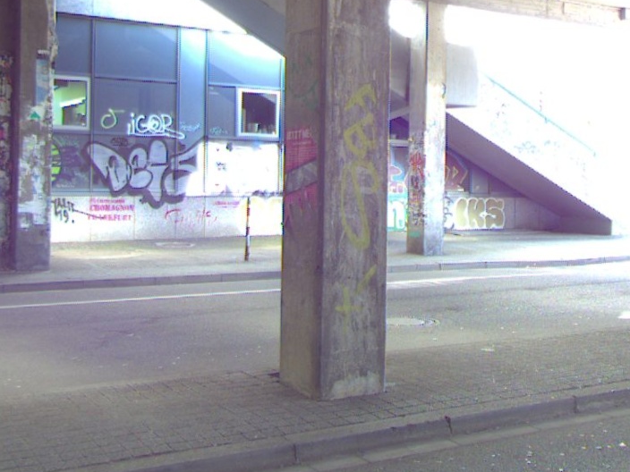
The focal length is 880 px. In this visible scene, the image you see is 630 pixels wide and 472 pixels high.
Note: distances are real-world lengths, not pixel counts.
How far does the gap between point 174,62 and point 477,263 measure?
23.0 ft

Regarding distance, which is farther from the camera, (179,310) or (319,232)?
(179,310)

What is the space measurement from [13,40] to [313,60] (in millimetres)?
8249

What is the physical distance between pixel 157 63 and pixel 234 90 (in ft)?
5.50

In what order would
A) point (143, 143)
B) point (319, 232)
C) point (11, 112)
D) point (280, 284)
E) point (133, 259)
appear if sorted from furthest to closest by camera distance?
point (143, 143) > point (133, 259) > point (11, 112) > point (280, 284) > point (319, 232)

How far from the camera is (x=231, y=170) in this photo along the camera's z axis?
58.8 ft

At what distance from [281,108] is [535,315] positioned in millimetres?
4430

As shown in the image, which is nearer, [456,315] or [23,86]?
[456,315]

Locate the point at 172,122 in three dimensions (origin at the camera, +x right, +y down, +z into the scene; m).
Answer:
(-2.79, -2.15, 17.17)

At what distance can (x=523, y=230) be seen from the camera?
1974 cm

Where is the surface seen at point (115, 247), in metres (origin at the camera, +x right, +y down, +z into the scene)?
(-3.36, 0.16, 14.95)

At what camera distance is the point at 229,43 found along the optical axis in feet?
58.1

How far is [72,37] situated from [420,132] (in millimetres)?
6610

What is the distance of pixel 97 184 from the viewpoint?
16.5 meters

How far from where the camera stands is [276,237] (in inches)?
219

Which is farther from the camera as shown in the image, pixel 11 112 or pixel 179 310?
pixel 11 112

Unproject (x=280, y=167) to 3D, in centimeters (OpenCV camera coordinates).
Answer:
(-22, -42, 550)

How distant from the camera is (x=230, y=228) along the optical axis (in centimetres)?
1802

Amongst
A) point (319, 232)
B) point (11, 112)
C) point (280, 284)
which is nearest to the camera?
point (319, 232)

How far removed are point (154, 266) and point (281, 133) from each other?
727 cm

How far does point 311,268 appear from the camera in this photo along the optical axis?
5.26 m

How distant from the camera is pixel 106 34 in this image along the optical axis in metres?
16.4

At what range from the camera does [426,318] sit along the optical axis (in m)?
8.68
